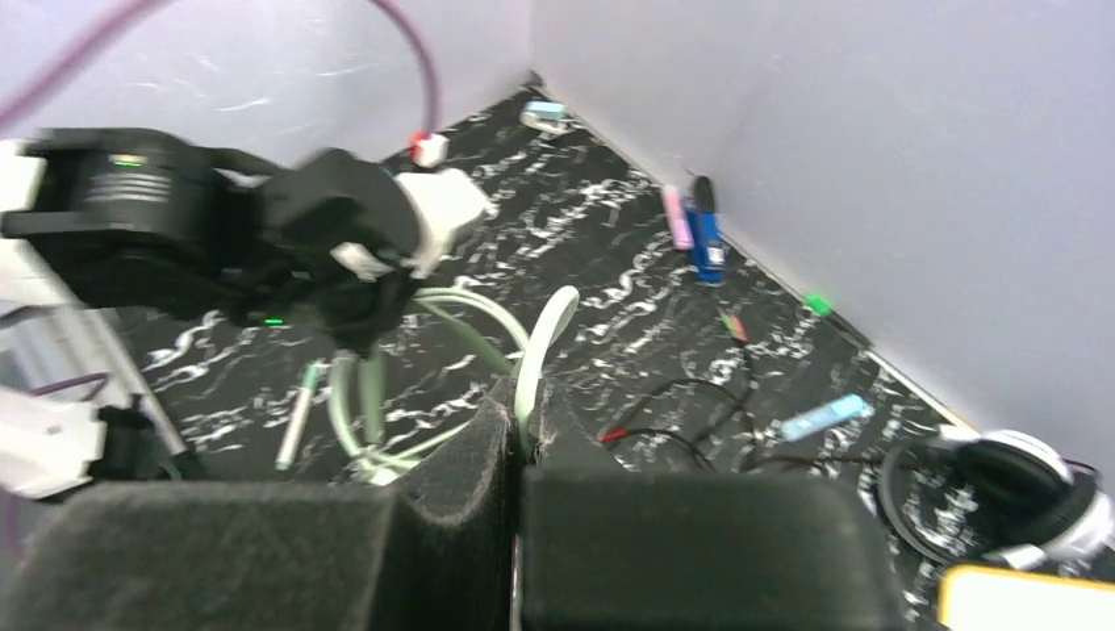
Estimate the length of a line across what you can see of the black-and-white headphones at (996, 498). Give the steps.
Real size ≈ 14.2 cm
Edge pixels: (991, 563), (1002, 429)
Size in pixels = sqrt((1002 - 991)^2 + (563 - 429)^2) = 134 px
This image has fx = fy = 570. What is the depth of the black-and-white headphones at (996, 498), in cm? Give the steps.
Depth = focal length * real size / size in pixels = 570 * 14.2 / 134 = 60.4 cm
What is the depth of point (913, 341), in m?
0.726
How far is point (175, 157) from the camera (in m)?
0.271
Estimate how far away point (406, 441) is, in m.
0.637
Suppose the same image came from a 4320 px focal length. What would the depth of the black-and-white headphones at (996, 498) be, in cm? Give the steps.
Depth = focal length * real size / size in pixels = 4320 * 14.2 / 134 = 457.8 cm
